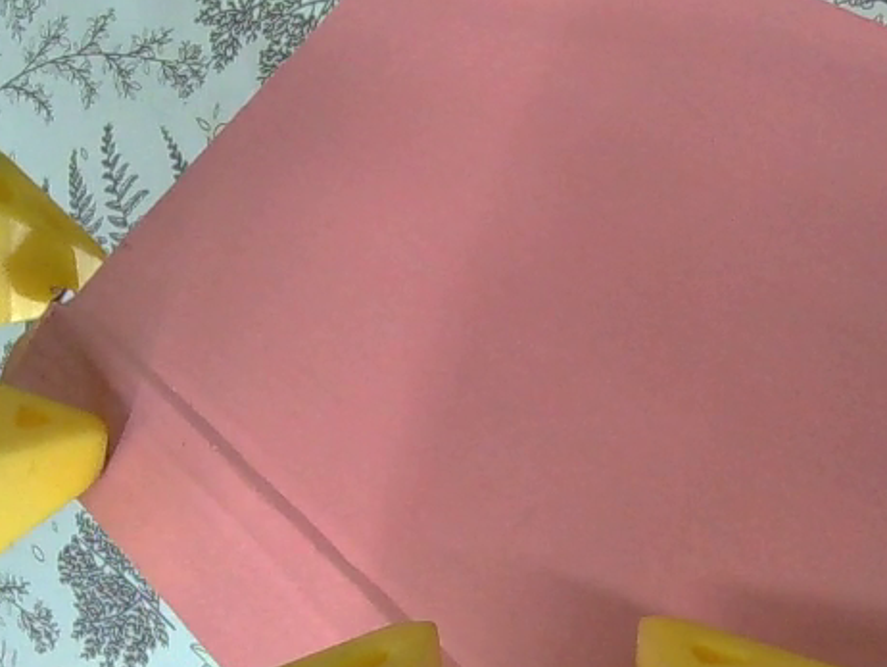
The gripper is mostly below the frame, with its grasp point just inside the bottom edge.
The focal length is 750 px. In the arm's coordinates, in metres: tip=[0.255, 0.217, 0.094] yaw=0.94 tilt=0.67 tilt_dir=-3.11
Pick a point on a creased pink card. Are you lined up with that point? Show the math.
Creased pink card: at (615, 283)
Going straight down, the gripper lands at: (597, 616)
Offset right in the picture ~ -0.002 m
Offset up in the picture ~ 0.053 m
Picture right, in the arm's axes = (cos(yaw), sin(yaw)) = (cos(0.94), sin(0.94)) = (0.590, 0.808)
Picture up, in the arm's axes = (-sin(yaw), cos(yaw)) = (-0.808, 0.590)
Move = offset right * picture right + offset up * picture up = -0.002 * (0.590, 0.808) + 0.053 * (-0.808, 0.590) = (-0.044, 0.030) m
Target = tip + move = (0.255, 0.217) + (-0.044, 0.030) = (0.211, 0.247) m
Length of the move = sqrt((-0.044)**2 + 0.030**2) = 0.053 m
Lined up (within 0.02 m)? 0.053 >= 0.02, so no
